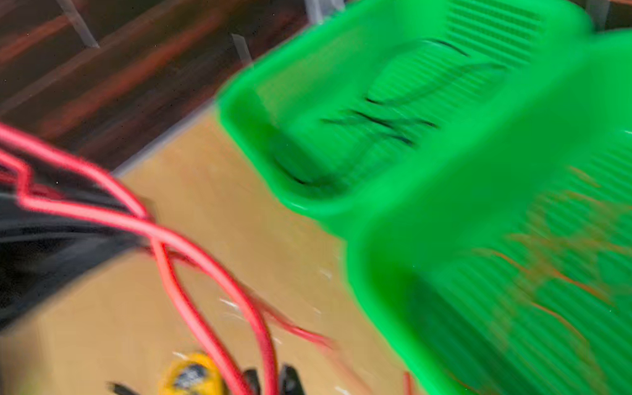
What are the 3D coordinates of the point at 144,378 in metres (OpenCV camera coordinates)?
(-0.176, 0.170, 0.422)

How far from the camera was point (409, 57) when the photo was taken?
24.08 inches

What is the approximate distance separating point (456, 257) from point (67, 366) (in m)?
0.425

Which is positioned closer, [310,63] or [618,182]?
[618,182]

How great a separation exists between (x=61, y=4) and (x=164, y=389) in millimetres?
493

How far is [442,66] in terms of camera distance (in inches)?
23.04

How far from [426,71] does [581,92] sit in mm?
207

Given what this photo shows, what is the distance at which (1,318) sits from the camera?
164 mm

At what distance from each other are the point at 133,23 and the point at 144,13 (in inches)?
0.94

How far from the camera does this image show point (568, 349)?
356mm

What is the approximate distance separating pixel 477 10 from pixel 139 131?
553 mm

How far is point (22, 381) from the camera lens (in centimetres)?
44.9

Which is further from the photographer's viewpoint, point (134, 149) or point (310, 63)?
point (134, 149)

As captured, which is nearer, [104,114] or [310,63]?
[310,63]

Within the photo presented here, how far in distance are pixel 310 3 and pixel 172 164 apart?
42.5cm

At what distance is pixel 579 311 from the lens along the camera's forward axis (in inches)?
14.55

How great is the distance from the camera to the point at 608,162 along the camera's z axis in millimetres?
443

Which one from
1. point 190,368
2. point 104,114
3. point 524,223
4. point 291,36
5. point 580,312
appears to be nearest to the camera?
point 580,312

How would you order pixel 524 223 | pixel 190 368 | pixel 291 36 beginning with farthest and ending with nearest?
pixel 291 36 > pixel 524 223 > pixel 190 368

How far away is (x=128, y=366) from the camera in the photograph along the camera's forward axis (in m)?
0.433

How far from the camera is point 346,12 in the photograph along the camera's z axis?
0.564 m

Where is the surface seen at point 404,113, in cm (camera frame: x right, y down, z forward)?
(11.3, -10.6, 55.2)

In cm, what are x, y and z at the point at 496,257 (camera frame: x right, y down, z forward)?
(16.2, 4.8, 41.1)
